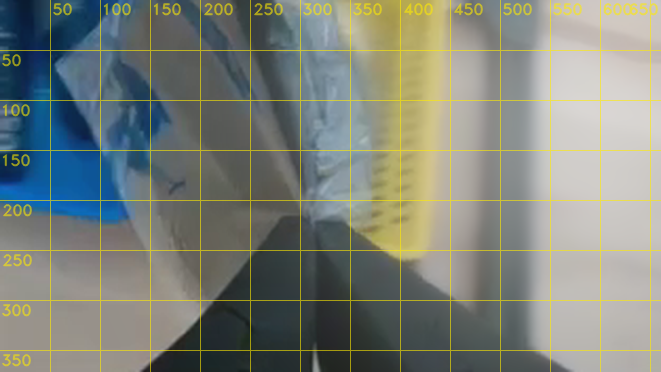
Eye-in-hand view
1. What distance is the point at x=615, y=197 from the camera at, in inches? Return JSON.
{"result_in": 15.1}
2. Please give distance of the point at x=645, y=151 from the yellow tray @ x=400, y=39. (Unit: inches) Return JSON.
{"result_in": 6.2}
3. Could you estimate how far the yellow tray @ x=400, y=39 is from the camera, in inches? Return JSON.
{"result_in": 13.5}
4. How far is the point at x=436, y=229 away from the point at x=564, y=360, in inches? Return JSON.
{"result_in": 3.4}
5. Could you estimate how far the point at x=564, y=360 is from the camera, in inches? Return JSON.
{"result_in": 13.7}
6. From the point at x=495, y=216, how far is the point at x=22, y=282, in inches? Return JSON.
{"result_in": 8.8}
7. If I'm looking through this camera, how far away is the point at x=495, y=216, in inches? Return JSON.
{"result_in": 13.5}
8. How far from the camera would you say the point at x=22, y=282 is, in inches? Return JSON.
{"result_in": 11.4}
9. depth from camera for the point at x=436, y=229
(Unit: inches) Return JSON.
{"result_in": 13.6}
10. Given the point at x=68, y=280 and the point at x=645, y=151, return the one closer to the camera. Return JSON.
{"result": "point at x=68, y=280"}
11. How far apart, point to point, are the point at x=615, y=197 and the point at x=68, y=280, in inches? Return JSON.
{"result_in": 11.1}
